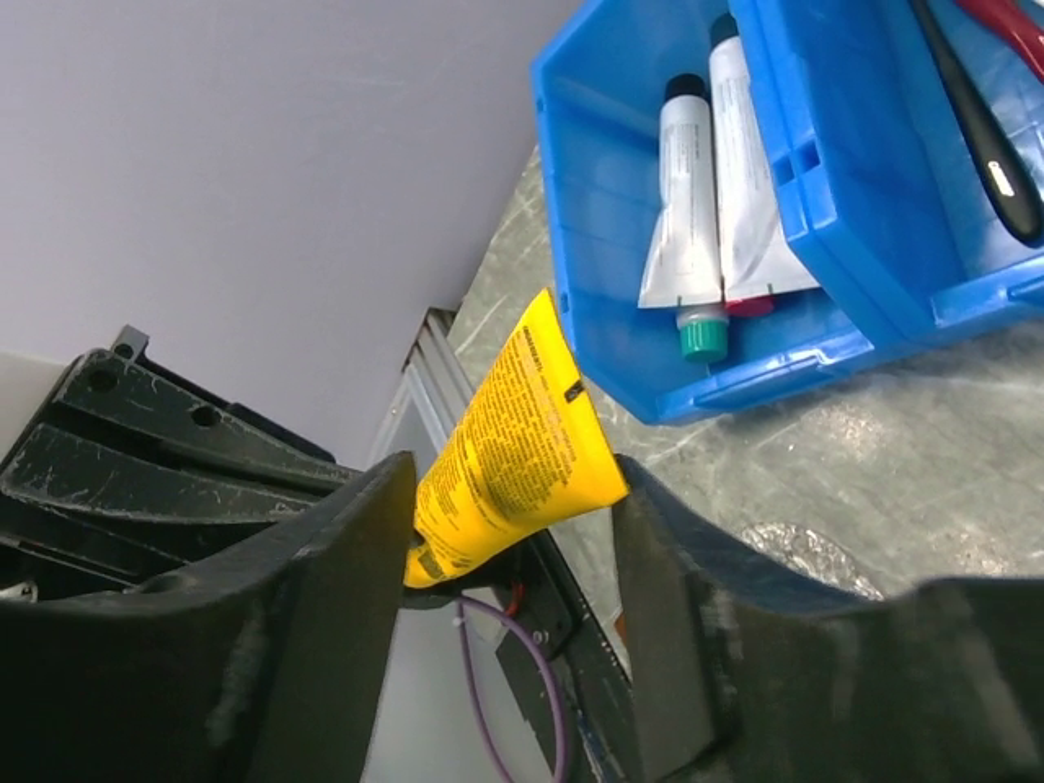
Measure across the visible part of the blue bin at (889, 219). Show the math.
Physical size ≈ 20.8 cm
Edge pixels: (552, 238), (954, 120)
Apparent size = √((954 − 552)² + (238 − 120)²) = 419 px
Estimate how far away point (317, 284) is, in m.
0.648
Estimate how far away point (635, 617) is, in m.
0.104
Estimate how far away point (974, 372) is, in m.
0.293
